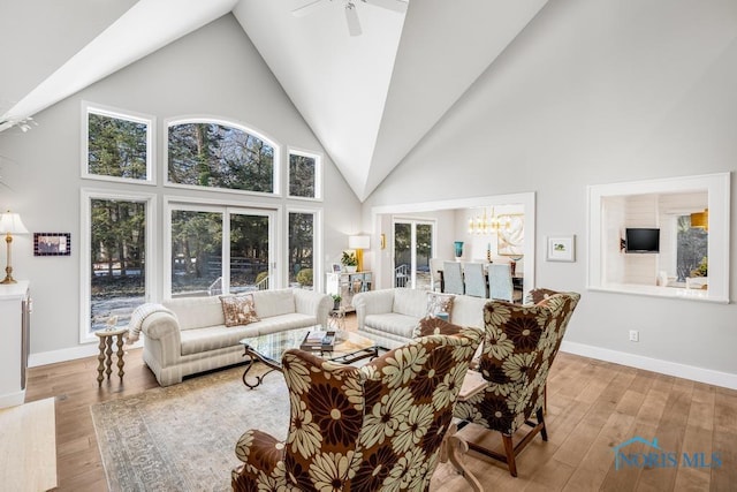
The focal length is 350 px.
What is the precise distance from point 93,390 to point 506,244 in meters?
8.37

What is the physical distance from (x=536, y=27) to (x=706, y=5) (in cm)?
172

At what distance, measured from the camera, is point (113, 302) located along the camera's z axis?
4.72m

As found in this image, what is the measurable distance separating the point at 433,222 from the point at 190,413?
7.41 m

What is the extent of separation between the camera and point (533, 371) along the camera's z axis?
216 centimetres

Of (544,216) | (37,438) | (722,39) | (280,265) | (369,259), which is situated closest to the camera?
(37,438)

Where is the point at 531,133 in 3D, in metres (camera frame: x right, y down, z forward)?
(2.30, -1.59, 4.96)

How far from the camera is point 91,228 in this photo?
14.8 feet

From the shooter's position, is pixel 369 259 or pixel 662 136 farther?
pixel 369 259

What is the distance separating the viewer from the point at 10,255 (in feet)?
12.9

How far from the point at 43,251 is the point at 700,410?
694 cm

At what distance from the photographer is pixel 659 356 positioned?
13.1 feet

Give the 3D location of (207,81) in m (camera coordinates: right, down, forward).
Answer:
(-2.46, -2.52, 5.37)

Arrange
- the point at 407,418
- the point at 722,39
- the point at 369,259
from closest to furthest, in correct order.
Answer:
the point at 407,418, the point at 722,39, the point at 369,259

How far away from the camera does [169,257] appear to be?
200 inches

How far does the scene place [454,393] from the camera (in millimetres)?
1427

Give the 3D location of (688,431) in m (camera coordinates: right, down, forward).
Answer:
(2.48, 1.44, 2.73)

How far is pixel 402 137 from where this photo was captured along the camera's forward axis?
19.8ft

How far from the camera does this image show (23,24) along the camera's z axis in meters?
2.62

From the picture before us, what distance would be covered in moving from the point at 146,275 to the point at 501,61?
5932 millimetres

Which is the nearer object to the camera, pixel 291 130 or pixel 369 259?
pixel 291 130

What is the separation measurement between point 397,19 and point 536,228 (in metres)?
3.26

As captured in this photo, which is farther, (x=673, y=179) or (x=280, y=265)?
(x=280, y=265)
